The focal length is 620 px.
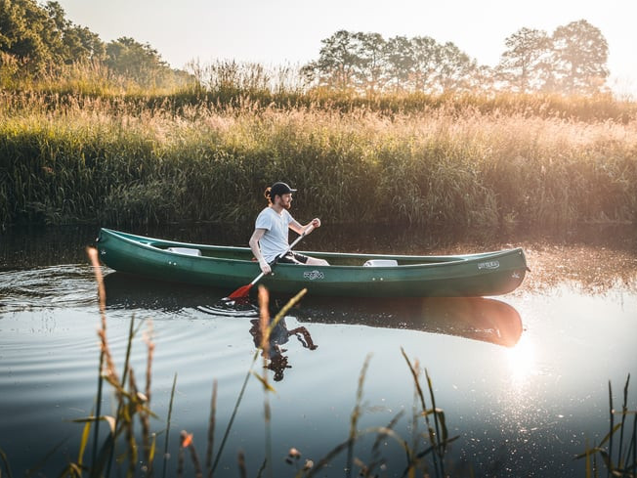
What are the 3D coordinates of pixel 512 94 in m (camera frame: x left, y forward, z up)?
(-5.91, 18.89, 4.40)

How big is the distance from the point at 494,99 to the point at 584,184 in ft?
22.1

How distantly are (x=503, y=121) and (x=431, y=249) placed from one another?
5.54 m

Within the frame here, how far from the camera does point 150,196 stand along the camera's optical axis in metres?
11.5

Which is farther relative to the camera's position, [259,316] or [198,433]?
[259,316]

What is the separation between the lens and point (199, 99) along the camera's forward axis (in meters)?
17.0

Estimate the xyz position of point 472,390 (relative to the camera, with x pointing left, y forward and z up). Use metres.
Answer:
(-1.05, 4.24, -1.04)

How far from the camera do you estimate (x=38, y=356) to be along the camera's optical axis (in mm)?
4903

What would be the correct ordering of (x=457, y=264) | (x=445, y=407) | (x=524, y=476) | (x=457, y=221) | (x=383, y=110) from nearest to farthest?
(x=524, y=476) → (x=445, y=407) → (x=457, y=264) → (x=457, y=221) → (x=383, y=110)

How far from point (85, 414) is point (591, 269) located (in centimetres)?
660

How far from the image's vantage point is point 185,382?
4.32 m

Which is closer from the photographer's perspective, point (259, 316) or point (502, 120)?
point (259, 316)

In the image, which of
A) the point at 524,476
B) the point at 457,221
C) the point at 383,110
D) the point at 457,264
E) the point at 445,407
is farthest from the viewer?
the point at 383,110

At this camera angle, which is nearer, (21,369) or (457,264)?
(21,369)

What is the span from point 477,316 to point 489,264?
1.79 ft

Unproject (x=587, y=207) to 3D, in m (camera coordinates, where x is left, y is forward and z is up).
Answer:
(-5.34, 12.29, 0.62)

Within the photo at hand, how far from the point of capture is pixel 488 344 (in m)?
5.25

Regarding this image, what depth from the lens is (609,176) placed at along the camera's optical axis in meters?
12.2

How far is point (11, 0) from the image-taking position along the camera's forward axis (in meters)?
39.6

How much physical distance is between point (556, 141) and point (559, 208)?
1458 mm

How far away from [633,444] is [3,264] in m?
8.10

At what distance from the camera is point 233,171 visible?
1191cm

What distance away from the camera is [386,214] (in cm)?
1202
